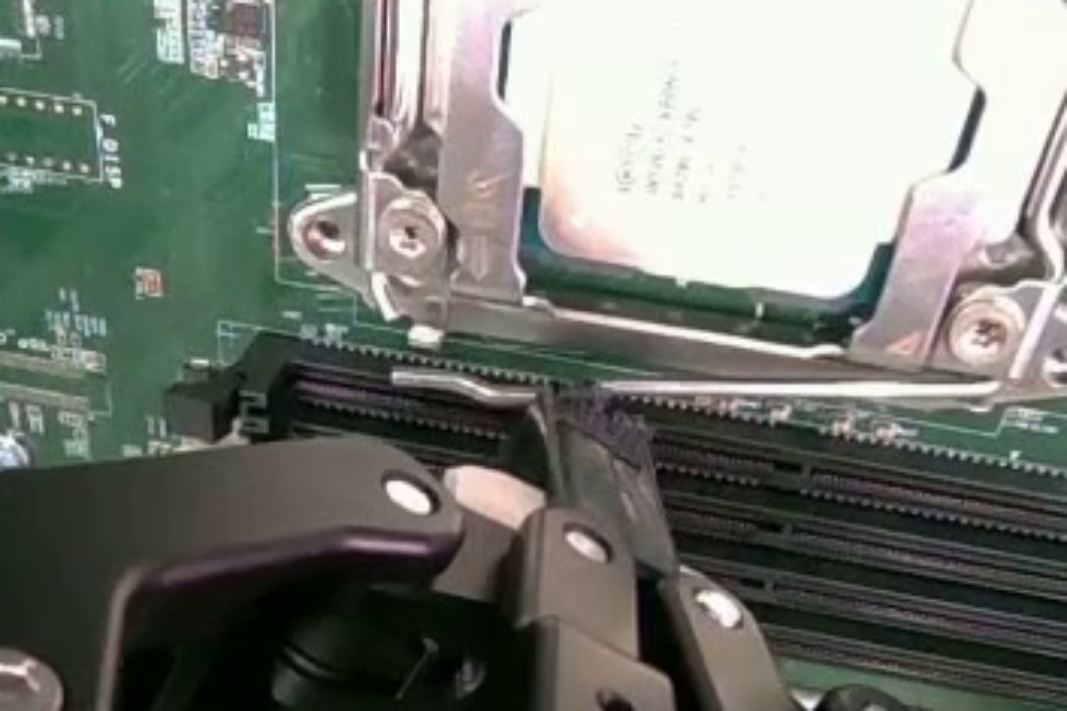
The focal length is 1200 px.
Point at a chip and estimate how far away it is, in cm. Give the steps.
Pixel: (760, 71)
Endpoints: (551, 52), (968, 105)
Size in the image = √((968 - 551)² + (105 - 52)²) = 420 px
Real size ≈ 4.4 cm
Depth = focal length × real size / size in the image = 1200 × 4.4 / 420 = 12.6 cm
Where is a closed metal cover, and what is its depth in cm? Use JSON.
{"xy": [1017, 104], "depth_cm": 12.5}
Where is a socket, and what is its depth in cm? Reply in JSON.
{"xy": [430, 270], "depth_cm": 15.0}
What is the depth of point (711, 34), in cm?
12.4
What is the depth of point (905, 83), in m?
0.125
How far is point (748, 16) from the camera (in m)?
0.123
